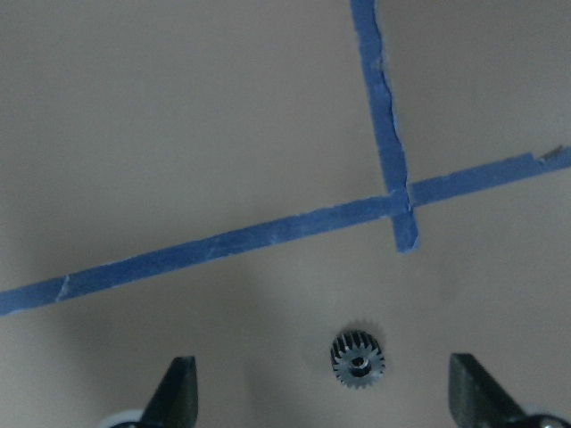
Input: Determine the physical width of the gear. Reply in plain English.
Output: Around 2.2cm across.
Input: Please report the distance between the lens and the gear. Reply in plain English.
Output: 17.9cm, roughly.
